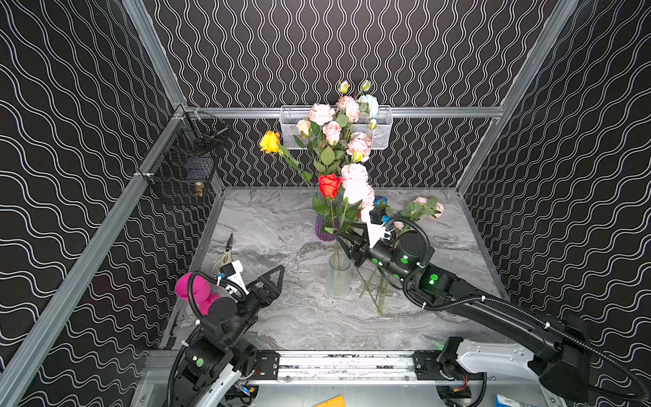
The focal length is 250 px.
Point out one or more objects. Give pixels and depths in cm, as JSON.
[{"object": "cream rose stem", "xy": [304, 126], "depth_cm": 81.0}, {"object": "yellow rose stem", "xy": [269, 140], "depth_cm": 77.7}, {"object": "brass padlock", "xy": [199, 185], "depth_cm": 83.0}]
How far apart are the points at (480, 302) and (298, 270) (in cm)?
62.5
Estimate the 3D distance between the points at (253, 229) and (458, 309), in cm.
81.8
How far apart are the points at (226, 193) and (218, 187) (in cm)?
4.8
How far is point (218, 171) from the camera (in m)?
1.186
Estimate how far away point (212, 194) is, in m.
1.222
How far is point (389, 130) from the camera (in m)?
0.880
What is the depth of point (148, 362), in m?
0.776
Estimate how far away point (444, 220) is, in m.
1.102
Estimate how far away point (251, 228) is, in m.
1.078
